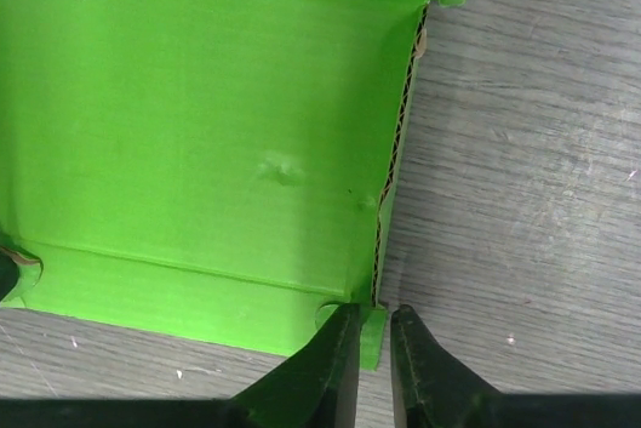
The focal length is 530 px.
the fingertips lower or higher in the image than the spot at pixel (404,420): Higher.
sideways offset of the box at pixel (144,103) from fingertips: Left 0.057 meters.
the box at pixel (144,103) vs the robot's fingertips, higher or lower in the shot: Higher.
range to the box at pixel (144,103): 0.132 meters.
